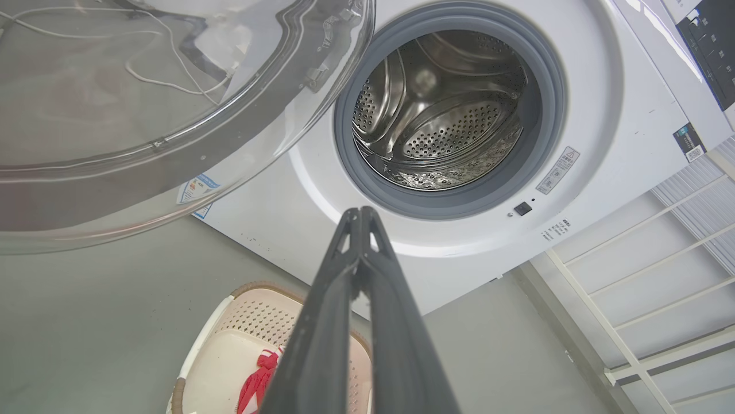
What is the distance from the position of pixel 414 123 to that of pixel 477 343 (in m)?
0.819

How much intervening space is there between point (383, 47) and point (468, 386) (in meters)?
0.960

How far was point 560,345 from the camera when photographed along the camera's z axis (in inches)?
58.15

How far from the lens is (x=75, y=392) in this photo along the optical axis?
0.350 meters

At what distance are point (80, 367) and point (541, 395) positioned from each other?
140.5 cm

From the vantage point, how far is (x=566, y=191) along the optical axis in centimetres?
46.7

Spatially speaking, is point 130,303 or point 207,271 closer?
point 130,303

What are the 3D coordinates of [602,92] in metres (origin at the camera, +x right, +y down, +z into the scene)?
(0.329, -0.150, 0.377)

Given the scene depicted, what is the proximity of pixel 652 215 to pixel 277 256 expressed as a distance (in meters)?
1.692

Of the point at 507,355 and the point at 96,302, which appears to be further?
the point at 507,355

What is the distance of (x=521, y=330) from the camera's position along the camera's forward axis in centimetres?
130.6

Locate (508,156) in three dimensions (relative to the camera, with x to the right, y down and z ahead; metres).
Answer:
(0.246, -0.074, 0.484)

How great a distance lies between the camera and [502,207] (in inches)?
20.04

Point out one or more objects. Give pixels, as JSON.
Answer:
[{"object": "white rack", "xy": [648, 287]}]

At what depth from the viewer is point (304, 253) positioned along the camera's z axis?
2.006 feet

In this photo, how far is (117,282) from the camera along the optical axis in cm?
46.1

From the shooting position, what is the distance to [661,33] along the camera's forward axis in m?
0.326
